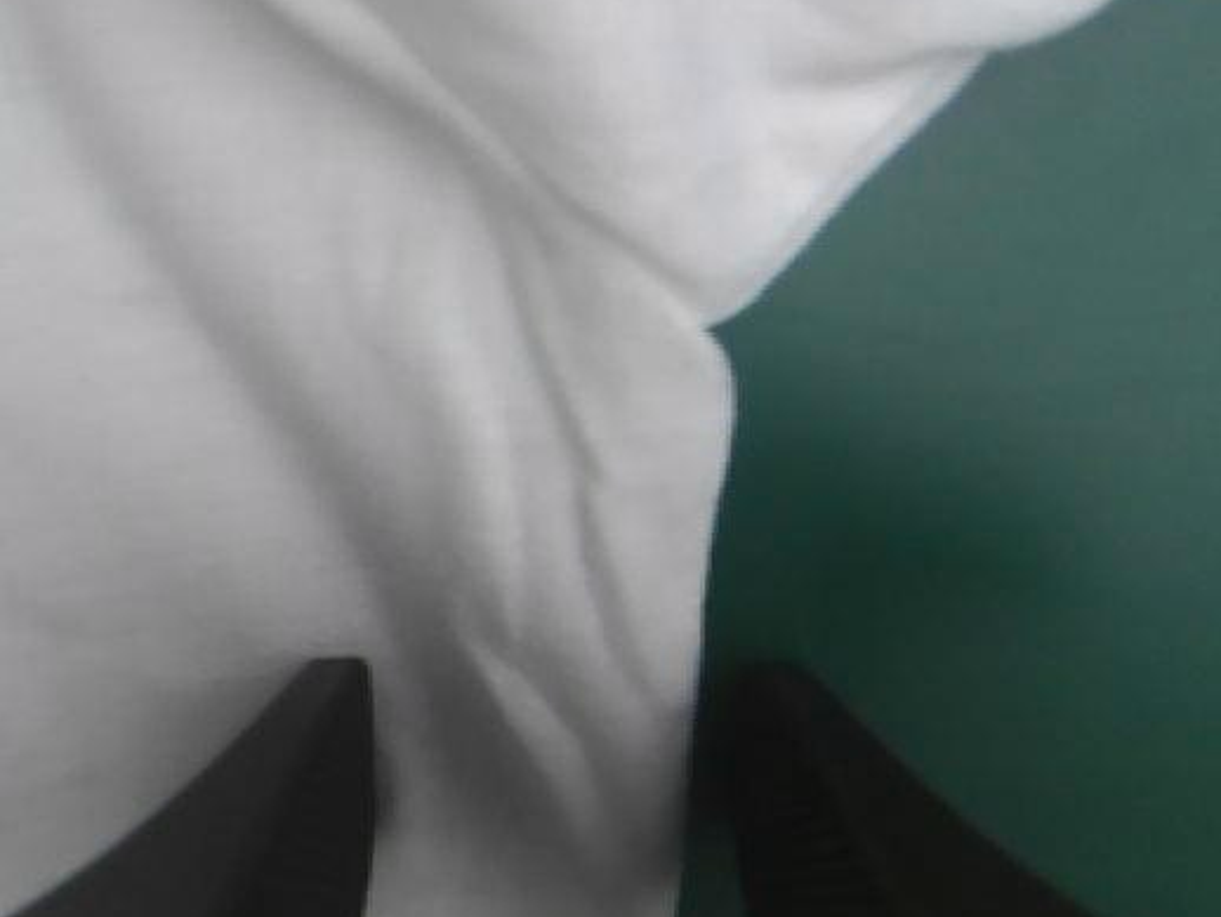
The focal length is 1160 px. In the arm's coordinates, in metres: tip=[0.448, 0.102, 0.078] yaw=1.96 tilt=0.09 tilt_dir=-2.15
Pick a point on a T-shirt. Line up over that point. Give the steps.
T-shirt: at (260, 281)
Where the gripper would land: (556, 746)
Offset right in the image ≈ -0.027 m
Offset up in the image ≈ 0.049 m
Image right, in the arm's axes = (cos(yaw), sin(yaw)) = (cos(1.96), sin(1.96)) = (-0.379, 0.925)
Image up, in the arm's axes = (-sin(yaw), cos(yaw)) = (-0.925, -0.379)
Move = offset right × image right + offset up × image up = -0.027 × (-0.379, 0.925) + 0.049 × (-0.925, -0.379) = (-0.035, -0.044) m
New position = tip + move = (0.448, 0.102) + (-0.035, -0.044) = (0.413, 0.058) m
Distance to move = √((-0.035)² + (-0.044)²) = 0.056 m
Lined up already (within 0.02 m)? 0.056 ≥ 0.02, so no
